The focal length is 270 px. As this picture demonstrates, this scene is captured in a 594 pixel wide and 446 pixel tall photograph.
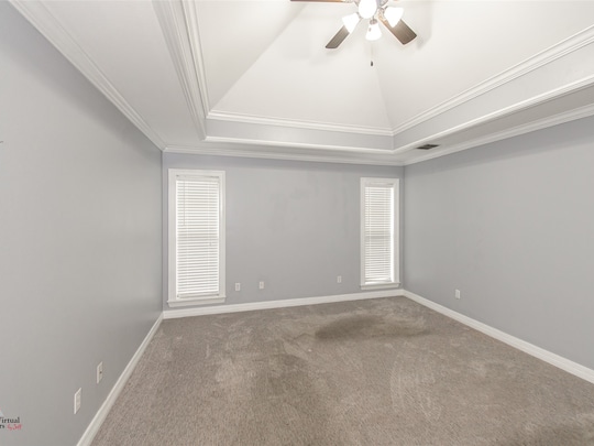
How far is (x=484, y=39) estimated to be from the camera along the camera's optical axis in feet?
7.61

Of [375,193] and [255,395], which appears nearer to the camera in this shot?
[255,395]

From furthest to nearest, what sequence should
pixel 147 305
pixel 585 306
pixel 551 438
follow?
1. pixel 147 305
2. pixel 585 306
3. pixel 551 438

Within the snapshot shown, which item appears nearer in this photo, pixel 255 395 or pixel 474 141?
pixel 255 395

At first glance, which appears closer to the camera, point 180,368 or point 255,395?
point 255,395

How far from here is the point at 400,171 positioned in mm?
5016

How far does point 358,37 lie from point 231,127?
179 cm

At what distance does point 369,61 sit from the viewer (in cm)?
320

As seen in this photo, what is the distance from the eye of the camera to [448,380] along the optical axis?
243 centimetres

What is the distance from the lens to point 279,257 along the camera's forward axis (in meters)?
4.43

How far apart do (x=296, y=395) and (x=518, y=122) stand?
3.52 metres

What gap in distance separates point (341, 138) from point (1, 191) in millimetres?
3474

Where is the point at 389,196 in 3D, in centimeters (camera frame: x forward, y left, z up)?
(500, -175, 50)

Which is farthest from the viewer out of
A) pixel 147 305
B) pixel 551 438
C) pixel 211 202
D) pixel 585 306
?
pixel 211 202

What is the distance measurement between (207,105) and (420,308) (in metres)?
4.23

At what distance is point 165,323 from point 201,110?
9.37 ft

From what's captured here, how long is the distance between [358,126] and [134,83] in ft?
9.20

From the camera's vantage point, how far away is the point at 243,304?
428cm

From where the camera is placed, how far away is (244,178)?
426cm

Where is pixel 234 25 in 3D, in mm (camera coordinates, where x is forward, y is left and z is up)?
(2304, 513, 1652)

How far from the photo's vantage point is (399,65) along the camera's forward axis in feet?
10.0

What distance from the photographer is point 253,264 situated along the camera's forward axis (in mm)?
4331

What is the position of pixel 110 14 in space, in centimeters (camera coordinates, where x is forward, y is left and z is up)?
(139, 92, 103)
